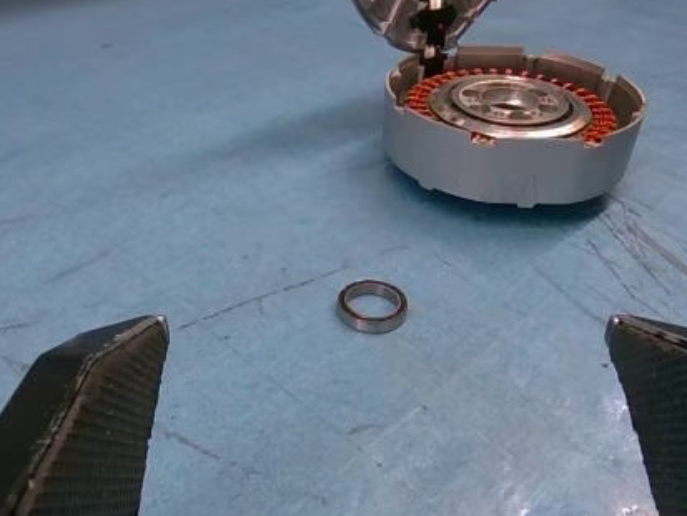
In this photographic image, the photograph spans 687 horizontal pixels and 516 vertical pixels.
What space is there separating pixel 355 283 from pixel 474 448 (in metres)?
0.06

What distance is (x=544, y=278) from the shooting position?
0.687 feet

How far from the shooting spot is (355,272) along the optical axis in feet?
0.69

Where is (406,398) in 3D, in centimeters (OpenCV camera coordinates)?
(1.6, 3.6, 16.7)

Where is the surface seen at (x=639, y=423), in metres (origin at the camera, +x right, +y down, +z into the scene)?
(0.043, 0.024, 0.095)

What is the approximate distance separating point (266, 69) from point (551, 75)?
15.7cm

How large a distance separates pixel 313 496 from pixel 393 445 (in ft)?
0.08

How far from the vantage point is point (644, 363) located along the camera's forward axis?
0.09 m

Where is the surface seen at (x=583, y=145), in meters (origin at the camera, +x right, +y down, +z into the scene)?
(0.078, -0.037, 0.218)

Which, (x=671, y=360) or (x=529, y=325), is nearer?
(x=671, y=360)

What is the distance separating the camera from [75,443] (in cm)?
7.0

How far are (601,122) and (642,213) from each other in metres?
0.04

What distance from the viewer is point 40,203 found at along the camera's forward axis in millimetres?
240

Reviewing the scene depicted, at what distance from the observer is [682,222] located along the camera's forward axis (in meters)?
0.24

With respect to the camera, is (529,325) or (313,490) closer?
(313,490)

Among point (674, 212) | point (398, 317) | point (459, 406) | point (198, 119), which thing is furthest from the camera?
point (198, 119)

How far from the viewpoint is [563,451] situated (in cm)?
15.4

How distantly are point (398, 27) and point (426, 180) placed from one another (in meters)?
0.07

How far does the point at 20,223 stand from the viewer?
0.752ft

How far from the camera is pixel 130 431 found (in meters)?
0.09

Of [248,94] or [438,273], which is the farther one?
[248,94]

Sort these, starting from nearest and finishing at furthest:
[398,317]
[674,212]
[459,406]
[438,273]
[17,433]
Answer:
[17,433], [459,406], [398,317], [438,273], [674,212]

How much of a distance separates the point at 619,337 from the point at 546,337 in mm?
88
